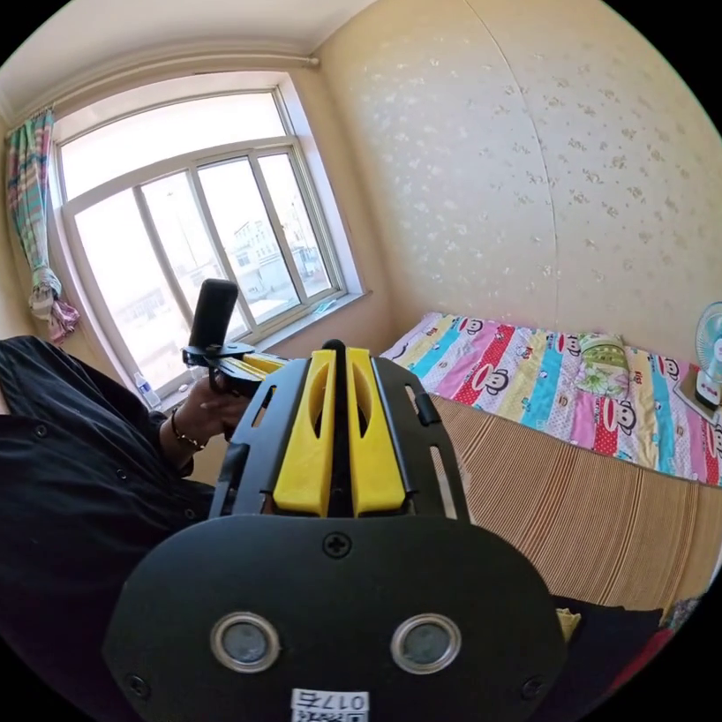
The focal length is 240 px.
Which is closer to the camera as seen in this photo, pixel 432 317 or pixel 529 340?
pixel 529 340

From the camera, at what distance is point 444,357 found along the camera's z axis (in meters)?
1.372

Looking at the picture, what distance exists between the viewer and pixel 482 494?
2.258 ft

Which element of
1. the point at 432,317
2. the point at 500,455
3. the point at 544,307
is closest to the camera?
the point at 500,455

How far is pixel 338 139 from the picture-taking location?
140.3 cm

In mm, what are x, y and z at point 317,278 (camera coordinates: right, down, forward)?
(-341, -656, 1856)

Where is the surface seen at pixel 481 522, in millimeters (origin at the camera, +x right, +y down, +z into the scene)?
(376, 485, 610)

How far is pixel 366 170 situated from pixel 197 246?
52.20 inches

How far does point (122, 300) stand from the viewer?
37.23 inches

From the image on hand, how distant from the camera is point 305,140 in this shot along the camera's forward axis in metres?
1.348

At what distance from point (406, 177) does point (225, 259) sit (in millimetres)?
1324

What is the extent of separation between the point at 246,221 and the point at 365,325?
3.874ft

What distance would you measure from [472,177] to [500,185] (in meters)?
0.175

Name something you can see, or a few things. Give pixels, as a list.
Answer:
- window [204,222]

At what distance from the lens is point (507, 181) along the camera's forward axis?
3.222 ft

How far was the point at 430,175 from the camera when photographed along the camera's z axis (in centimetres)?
125.8

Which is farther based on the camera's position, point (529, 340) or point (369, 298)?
point (369, 298)

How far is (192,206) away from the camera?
3.601 ft
